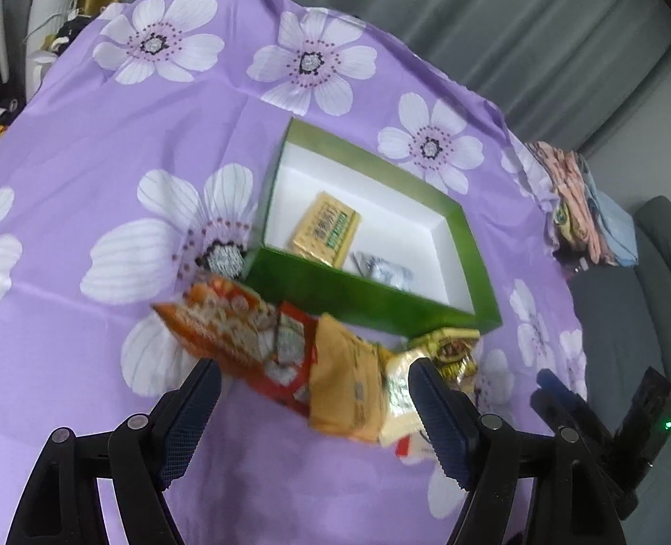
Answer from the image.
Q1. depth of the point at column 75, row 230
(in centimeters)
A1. I'd say 17.7 cm.

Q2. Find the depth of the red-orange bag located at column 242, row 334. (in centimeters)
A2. The depth is 16.8 cm.

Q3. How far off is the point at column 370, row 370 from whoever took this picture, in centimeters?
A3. I'd say 22.0 cm.

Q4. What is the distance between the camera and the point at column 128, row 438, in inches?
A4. The camera is 2.2 in from the point at column 128, row 438.

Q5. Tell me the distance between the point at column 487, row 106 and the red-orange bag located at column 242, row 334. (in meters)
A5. The distance is about 0.646 m.

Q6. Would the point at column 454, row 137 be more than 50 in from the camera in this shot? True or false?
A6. False

